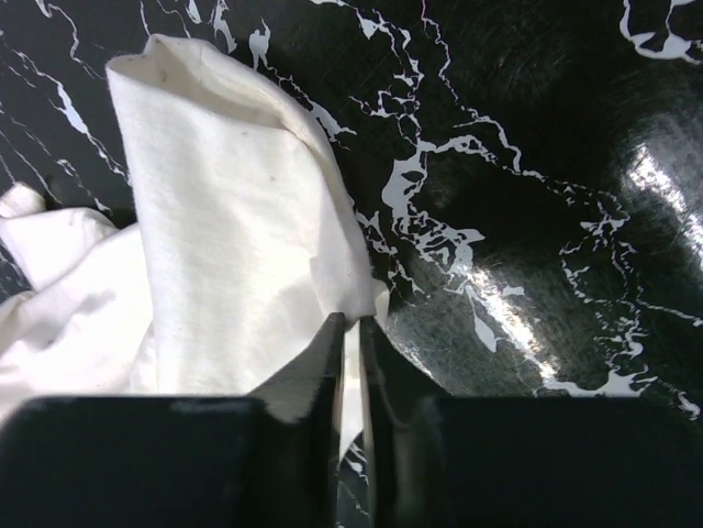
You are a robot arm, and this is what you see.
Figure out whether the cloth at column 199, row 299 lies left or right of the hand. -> left
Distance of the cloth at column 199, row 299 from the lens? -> roughly 0.186 metres
